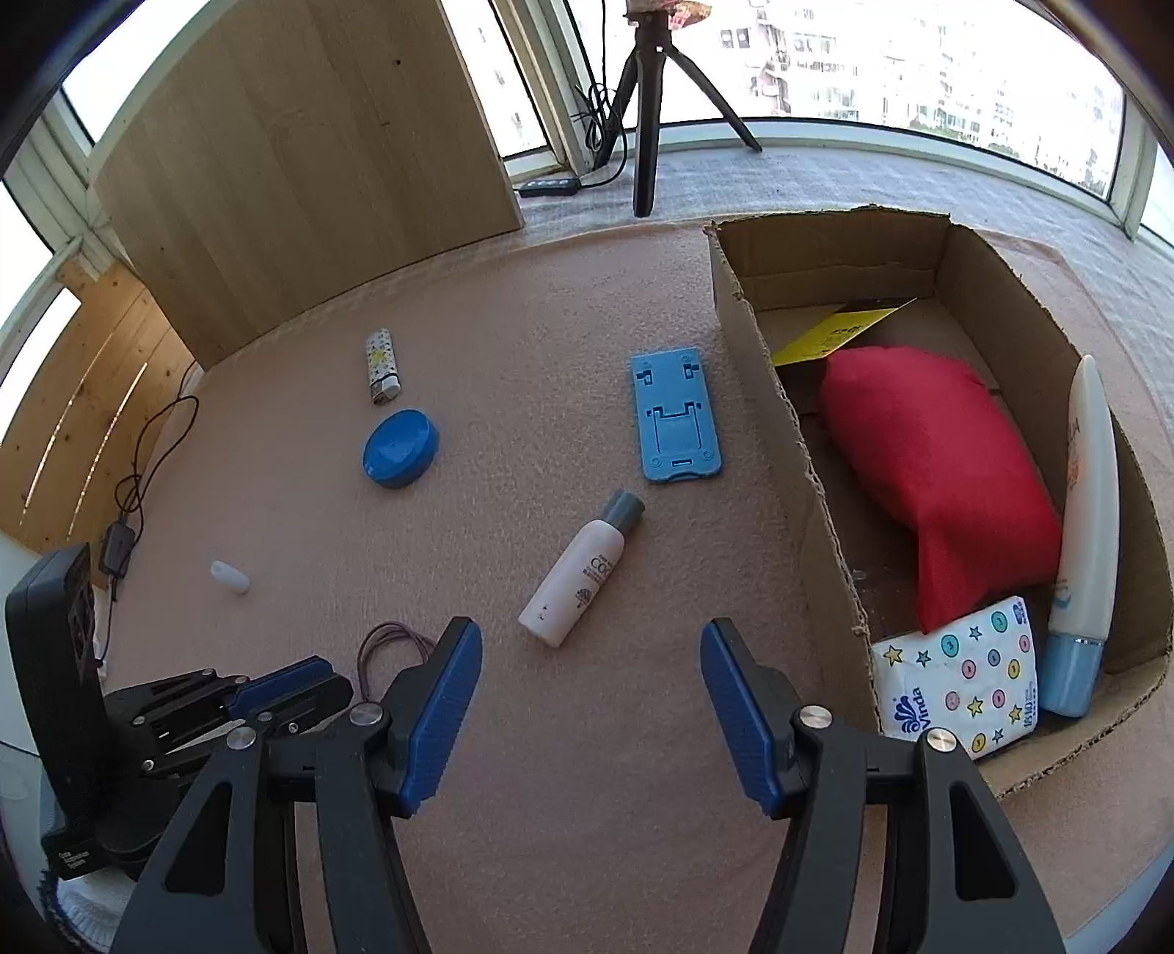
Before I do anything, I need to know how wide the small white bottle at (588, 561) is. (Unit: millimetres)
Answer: 20mm
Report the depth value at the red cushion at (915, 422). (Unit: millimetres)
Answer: 130mm
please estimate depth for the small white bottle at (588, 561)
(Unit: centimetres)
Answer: 18.1cm
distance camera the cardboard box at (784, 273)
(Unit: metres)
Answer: 0.207m
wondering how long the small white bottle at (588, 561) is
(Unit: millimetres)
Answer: 73mm
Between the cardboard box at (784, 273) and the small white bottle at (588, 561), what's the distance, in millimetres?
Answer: 187mm
